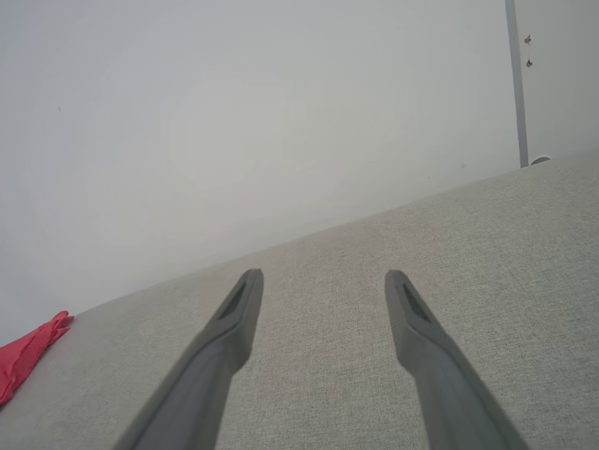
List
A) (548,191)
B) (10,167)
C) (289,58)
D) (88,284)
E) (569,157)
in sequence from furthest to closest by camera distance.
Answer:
(88,284), (10,167), (289,58), (569,157), (548,191)

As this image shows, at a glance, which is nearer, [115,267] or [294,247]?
[294,247]

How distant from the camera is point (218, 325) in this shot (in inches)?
3.28

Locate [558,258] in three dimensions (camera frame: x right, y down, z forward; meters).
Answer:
(0.205, 0.027, 0.227)

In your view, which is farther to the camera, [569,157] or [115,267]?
[115,267]

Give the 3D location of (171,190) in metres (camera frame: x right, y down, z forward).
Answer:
(-0.255, -0.068, 0.634)

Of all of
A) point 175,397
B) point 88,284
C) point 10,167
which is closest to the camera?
point 175,397

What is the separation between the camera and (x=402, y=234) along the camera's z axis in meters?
0.342

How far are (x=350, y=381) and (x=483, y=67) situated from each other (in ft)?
1.644

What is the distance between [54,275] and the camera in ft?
2.636

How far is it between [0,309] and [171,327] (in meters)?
0.836

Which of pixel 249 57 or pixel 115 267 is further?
pixel 115 267

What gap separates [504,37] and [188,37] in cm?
48.8

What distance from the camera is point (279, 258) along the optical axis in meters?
0.422

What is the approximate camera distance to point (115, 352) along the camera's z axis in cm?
40.3

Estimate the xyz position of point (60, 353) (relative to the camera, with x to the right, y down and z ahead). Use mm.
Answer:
(-369, 198, 487)

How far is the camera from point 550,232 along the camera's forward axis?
254 millimetres

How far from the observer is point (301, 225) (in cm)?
64.0

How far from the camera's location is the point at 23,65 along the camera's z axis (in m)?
0.551

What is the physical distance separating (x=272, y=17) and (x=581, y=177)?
18.13 inches

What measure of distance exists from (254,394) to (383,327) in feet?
0.379

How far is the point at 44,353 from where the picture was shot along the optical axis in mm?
519

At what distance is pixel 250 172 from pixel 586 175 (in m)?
0.497
